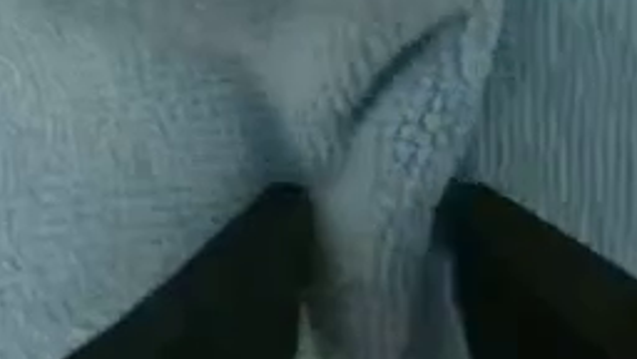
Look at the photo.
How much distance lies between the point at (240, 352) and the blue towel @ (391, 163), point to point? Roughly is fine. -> approx. 4 cm
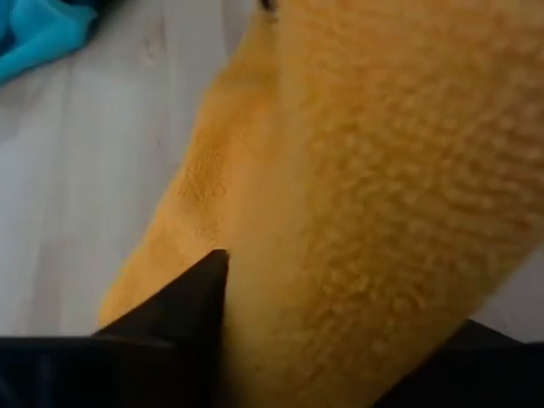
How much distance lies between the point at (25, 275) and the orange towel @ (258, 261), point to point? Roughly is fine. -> approx. 19 cm
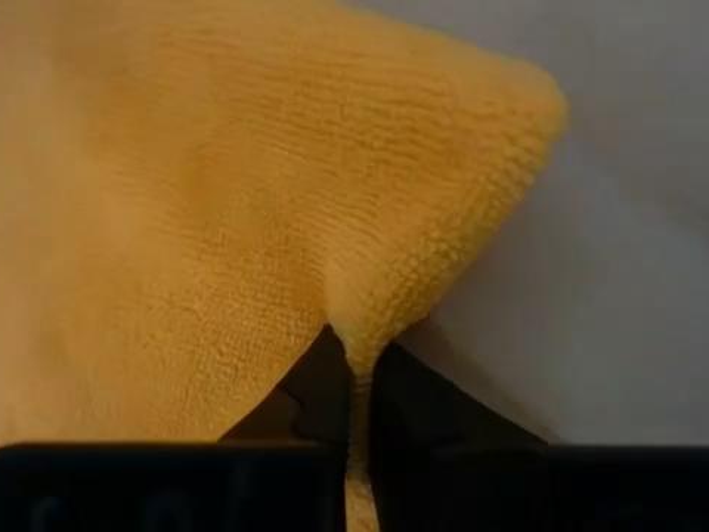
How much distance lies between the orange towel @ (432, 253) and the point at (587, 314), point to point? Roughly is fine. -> approx. 3 cm
